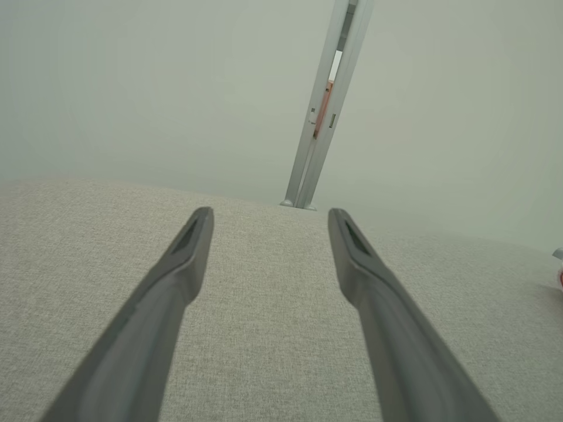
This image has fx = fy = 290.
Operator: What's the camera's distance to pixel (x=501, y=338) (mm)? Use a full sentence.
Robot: In camera coordinates, pixel (x=501, y=338) has a depth of 326 millimetres.
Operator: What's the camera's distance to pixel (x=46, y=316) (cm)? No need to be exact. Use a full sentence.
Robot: The camera sees pixel (x=46, y=316) at a depth of 22 centimetres.
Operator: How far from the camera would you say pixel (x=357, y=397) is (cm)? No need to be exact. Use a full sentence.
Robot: In camera coordinates, pixel (x=357, y=397) has a depth of 23 centimetres.
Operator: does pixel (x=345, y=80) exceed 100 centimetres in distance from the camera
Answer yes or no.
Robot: no
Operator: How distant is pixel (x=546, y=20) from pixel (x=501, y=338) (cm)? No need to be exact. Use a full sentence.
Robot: The estimated distance from pixel (x=546, y=20) to pixel (x=501, y=338) is 80 centimetres.
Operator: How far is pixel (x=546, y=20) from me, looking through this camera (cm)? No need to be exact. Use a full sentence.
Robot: Measured from the camera, pixel (x=546, y=20) is 67 centimetres away.
